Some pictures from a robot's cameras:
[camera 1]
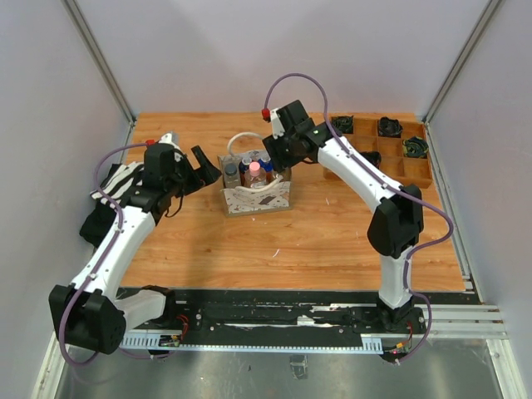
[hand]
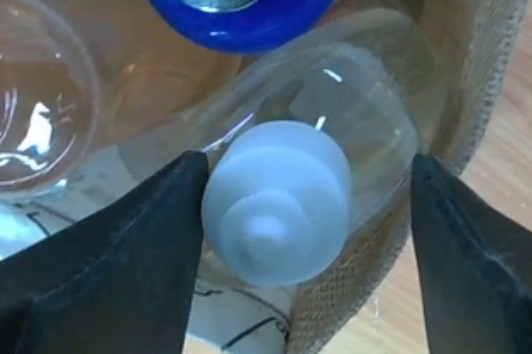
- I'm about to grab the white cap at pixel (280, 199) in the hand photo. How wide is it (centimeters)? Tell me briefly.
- Probably around 2.9cm.
